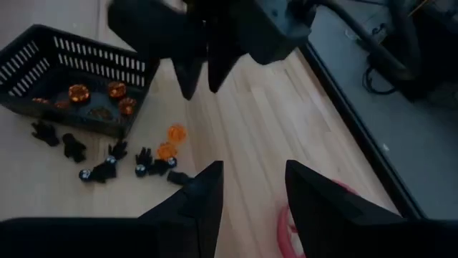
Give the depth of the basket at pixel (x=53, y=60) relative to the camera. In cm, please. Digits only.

30.2

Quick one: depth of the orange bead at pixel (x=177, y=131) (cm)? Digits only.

30.4

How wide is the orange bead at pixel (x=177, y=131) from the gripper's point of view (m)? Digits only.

0.024

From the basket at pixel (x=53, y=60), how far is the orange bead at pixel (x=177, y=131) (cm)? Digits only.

18.8

